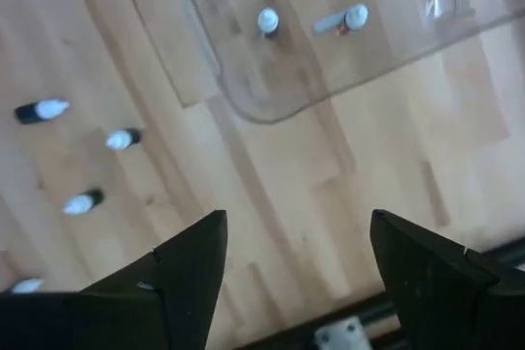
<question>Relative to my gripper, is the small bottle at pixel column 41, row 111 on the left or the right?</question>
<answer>left</answer>
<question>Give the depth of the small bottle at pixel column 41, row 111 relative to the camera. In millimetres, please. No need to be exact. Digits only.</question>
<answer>310</answer>
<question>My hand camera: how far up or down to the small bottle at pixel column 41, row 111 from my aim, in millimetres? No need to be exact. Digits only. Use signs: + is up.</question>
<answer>5</answer>
